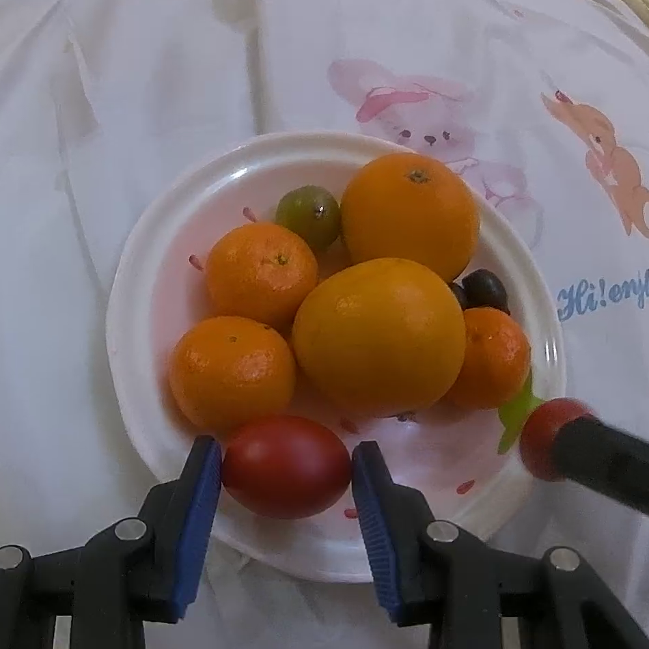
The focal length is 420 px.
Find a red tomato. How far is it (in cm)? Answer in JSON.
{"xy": [285, 467], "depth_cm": 11.4}
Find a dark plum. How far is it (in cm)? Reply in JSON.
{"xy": [485, 287], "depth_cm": 17.7}
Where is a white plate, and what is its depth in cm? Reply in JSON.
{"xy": [152, 249], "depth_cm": 15.9}
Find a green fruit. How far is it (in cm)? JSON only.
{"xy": [309, 212], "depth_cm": 16.9}
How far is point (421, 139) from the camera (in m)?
0.213
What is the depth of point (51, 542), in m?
0.124
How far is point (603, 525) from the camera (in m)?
0.154
